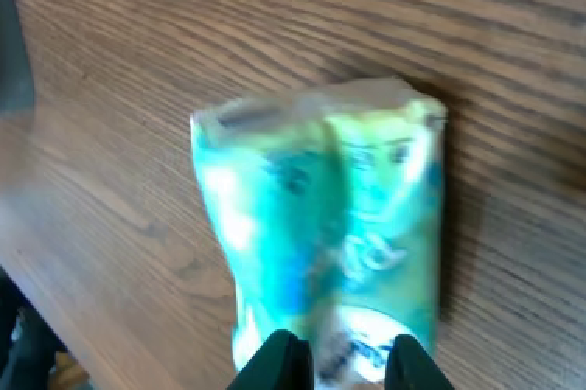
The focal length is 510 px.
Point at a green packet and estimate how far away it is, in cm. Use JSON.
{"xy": [319, 157], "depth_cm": 10.8}
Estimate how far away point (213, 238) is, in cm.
21.8
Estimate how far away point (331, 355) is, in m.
0.13
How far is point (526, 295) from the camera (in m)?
0.12
